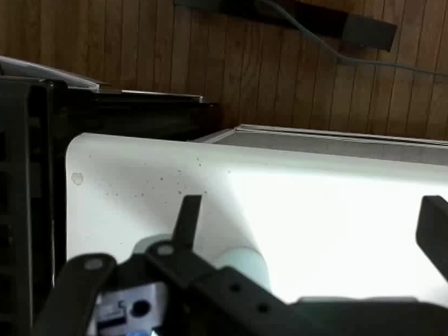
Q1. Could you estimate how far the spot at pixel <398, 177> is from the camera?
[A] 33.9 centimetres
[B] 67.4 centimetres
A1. [A]

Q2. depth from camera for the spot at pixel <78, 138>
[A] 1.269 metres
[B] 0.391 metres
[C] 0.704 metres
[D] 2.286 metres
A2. [B]

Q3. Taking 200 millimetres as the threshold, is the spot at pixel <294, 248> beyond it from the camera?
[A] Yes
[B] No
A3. [A]

